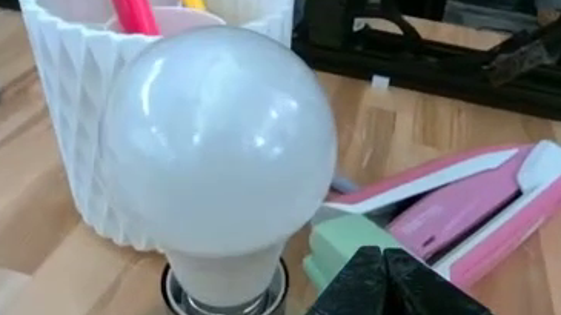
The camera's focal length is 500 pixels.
Taking the lightbulb at pixel x=217, y=135 as the fixed target, in which direction, right or left, must the pink stapler at pixel x=463, y=206 travel within the frame? Return JSON.
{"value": "left"}
Going by the picture alone, is the lightbulb at pixel x=217, y=135 up or down from the pink stapler at pixel x=463, y=206? One word. Return JSON.
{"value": "up"}
Please say whether the lightbulb at pixel x=217, y=135 is too wide for gripper fingers that open to 0.031 metres. Return JSON.
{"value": true}
Using the pink stapler at pixel x=463, y=206 as the baseline, is the lightbulb at pixel x=217, y=135 closer to the camera or farther from it? Return JSON.
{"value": "closer"}
